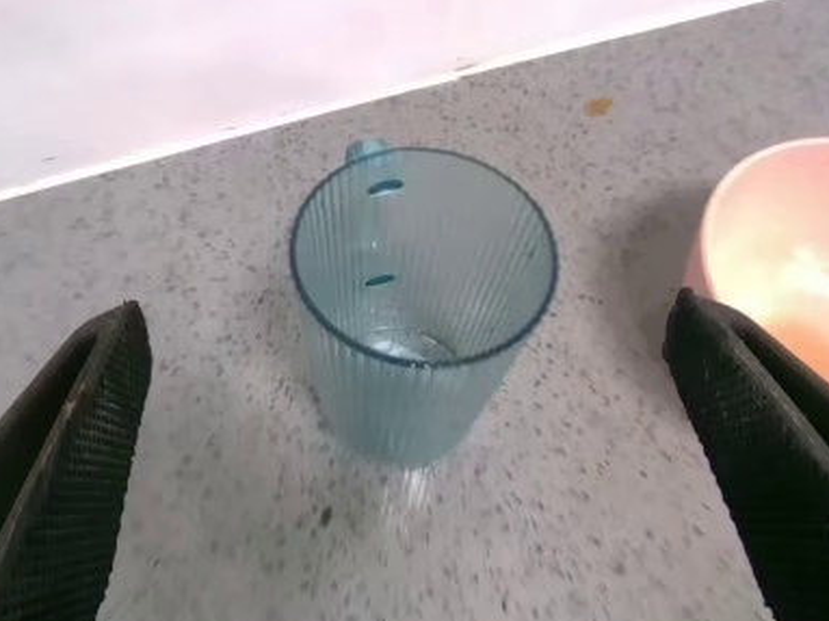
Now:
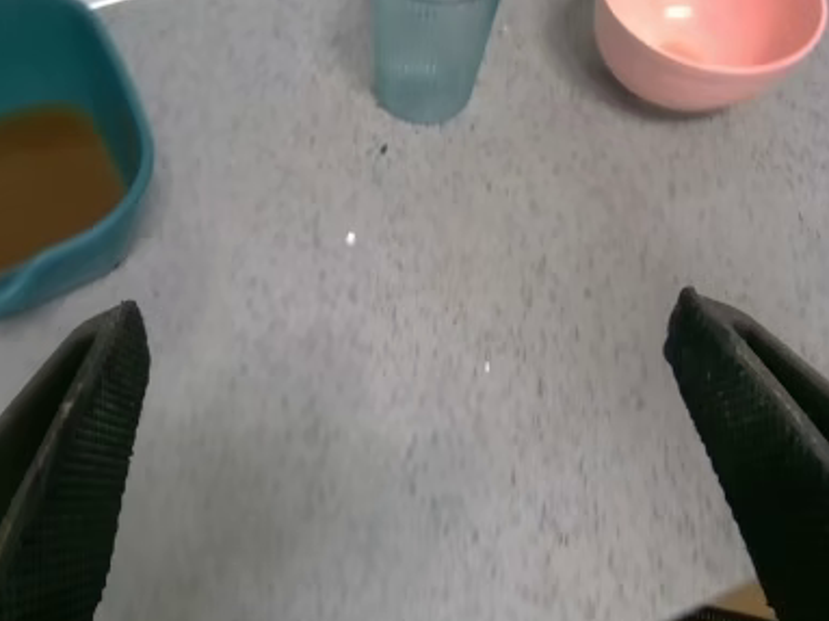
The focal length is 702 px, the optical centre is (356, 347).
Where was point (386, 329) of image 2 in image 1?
out of view
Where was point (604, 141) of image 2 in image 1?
[698, 498]
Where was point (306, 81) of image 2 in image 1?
[204, 374]
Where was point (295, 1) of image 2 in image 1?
[201, 226]
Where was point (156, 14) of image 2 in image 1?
out of view
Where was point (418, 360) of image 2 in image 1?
out of view
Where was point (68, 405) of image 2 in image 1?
on the gripper
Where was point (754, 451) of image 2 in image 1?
on the gripper
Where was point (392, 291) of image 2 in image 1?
out of view
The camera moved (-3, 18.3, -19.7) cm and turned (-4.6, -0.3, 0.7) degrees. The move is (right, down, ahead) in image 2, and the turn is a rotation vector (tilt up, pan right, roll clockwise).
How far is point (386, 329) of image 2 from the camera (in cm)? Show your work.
Match in image 1: out of view, so can't triangulate
Depth: about 43.0 cm
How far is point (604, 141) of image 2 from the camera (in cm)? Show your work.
Match in image 1: (698, 498)
Lens distortion: small
Corrected for the turn = (698, 498) rotated by (4.6, 0.3, -0.7) degrees = (699, 436)
Disparity in y = 436 - 141 = 295 px
Pixels from centre = 436 - 347 = 89 px
Depth = (focal length * move down - pixels from centre * move ahead) / disparity = (702 * 18.3 - 89 * (-19.7)) / 295 = (12846.6 - (-1753.3)) / 295 = 14599.9 / 295 = 49.5 cm
